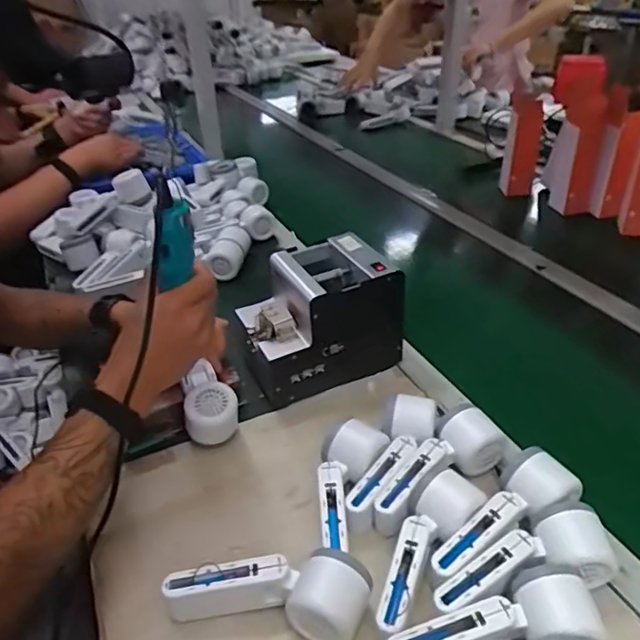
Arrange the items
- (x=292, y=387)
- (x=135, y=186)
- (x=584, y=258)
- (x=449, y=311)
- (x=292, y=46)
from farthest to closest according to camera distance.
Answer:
1. (x=292, y=46)
2. (x=449, y=311)
3. (x=584, y=258)
4. (x=135, y=186)
5. (x=292, y=387)

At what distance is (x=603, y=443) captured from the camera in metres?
1.21

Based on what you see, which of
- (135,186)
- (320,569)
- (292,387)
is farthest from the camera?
(135,186)

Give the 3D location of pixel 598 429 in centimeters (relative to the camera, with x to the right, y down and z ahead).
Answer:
(60.4, 23.9, 121.0)

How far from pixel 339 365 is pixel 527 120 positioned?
0.71 meters

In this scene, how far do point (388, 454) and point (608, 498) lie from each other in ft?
2.97

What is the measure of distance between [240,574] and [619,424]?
1005 mm

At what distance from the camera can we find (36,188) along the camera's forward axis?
1.03m

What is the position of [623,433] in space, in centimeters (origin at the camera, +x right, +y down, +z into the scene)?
(64.2, 23.9, 117.7)

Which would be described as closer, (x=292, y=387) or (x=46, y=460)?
(x=46, y=460)

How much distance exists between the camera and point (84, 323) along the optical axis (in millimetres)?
700

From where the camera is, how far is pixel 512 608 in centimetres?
43.1

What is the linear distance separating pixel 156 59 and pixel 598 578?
175.5 cm

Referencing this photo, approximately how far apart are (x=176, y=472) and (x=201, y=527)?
0.08 metres

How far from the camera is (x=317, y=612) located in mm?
426

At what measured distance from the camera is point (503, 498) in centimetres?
50.5

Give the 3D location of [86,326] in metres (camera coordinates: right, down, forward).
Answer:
(-0.295, 0.008, 0.704)

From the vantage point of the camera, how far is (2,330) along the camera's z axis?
2.325ft

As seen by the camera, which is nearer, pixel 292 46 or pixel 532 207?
pixel 532 207

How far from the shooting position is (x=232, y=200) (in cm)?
102.4

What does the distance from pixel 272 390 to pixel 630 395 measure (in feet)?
2.81

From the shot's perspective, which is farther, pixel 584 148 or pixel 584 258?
pixel 584 258

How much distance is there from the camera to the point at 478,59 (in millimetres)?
1561
